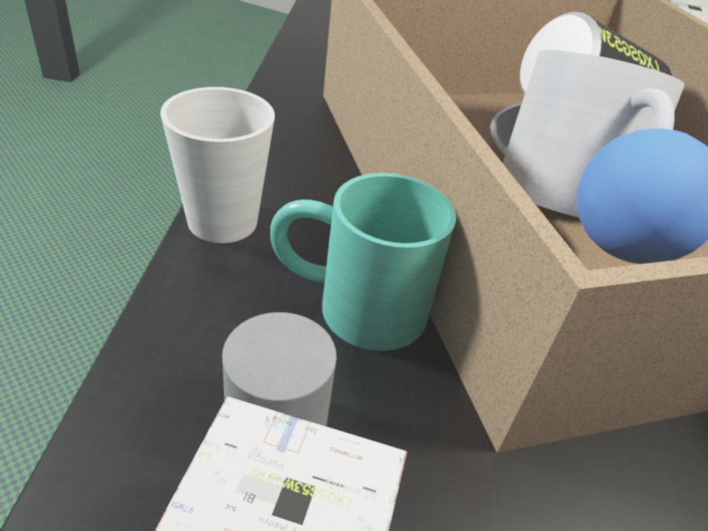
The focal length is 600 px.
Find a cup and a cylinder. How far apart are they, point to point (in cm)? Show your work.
Cup: pixel (219, 164), depth ≈ 36.3 cm
Cylinder: pixel (281, 366), depth ≈ 26.8 cm
Difference across the image ≈ 11.6 cm
Depth difference = 36.3 - 26.8 = 9.5 cm
Distance = √(difference across the image² + depth difference²) = √(11.6² + 9.5²) = 15.0 cm
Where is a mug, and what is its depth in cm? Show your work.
Location: (581, 119)
Edge pixels: (565, 213), (615, 59)
Apparent span = √((615 - 565)² + (213 - 59)²) = 162 px
Physical span ≈ 9.1 cm
Distance = focal length · physical span / apparent span = 600 · 9.1 / 162 = 33.7 cm
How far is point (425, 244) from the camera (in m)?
0.31
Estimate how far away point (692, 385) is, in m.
0.32
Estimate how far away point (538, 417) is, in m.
0.30
